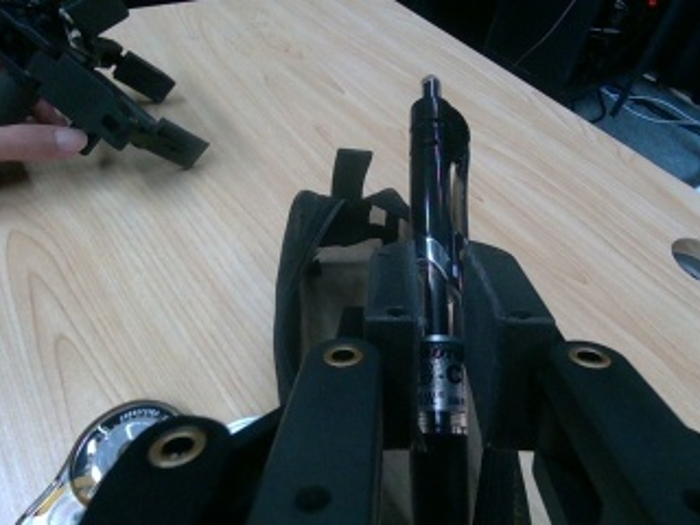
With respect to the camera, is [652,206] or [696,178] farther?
[696,178]

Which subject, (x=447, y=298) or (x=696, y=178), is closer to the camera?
(x=447, y=298)

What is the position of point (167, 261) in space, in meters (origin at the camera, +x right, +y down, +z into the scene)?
(-0.109, -0.001, 0.298)

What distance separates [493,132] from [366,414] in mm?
410

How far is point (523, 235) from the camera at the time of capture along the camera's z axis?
0.340 metres

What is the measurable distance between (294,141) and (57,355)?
22.5 centimetres

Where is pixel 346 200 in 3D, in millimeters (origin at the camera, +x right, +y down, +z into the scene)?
(-1, -34, 263)

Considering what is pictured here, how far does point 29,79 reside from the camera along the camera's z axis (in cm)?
28.4

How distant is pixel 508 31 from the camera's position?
4.838ft

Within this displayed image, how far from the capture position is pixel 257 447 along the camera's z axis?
6.7cm

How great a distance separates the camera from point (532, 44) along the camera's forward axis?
145.8cm

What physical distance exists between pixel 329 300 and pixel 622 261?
0.217 metres

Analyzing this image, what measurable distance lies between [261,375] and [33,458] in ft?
0.332

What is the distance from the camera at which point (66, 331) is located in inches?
10.28

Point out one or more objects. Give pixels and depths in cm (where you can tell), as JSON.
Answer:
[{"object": "black pouch", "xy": [305, 272]}, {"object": "black pen", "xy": [438, 165], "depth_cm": 13.7}]

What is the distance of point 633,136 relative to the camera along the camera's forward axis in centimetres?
159.6

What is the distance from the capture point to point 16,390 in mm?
239

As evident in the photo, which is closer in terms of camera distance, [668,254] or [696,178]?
[668,254]
